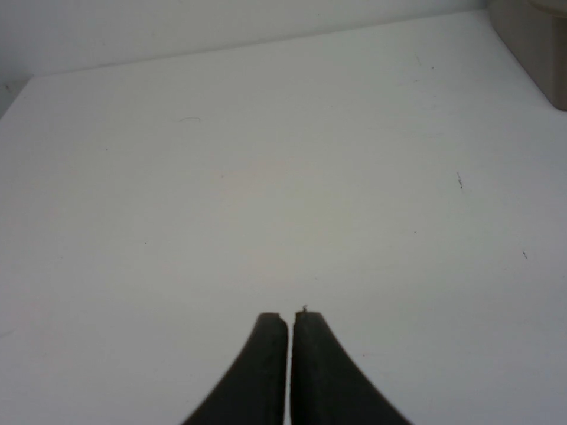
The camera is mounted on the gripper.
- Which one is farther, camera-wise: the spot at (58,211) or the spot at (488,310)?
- The spot at (58,211)
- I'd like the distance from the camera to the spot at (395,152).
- 15.5 in
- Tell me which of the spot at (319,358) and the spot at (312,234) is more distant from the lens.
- The spot at (312,234)
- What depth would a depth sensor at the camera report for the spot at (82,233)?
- 14.7 in
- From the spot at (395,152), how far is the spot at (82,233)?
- 9.1 in
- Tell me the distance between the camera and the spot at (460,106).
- 16.7 in
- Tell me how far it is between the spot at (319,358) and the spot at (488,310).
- 8.5 in
